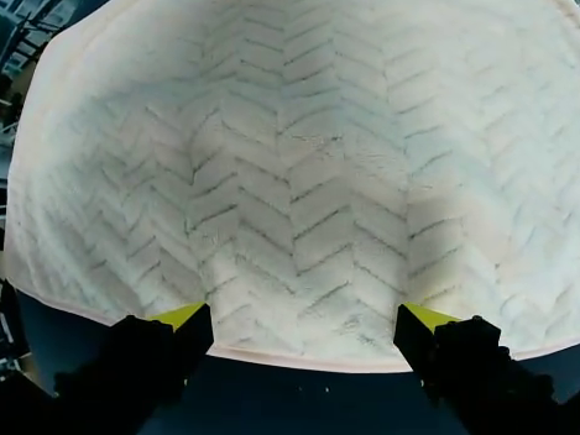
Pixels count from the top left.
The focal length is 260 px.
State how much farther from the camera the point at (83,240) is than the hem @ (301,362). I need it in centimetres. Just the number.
3.8
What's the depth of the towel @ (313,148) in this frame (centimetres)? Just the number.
11.9
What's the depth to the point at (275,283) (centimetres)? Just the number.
11.6
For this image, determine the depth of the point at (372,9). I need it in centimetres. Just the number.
11.9
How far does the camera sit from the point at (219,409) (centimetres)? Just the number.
12.3
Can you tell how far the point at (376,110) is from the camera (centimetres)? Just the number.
11.5
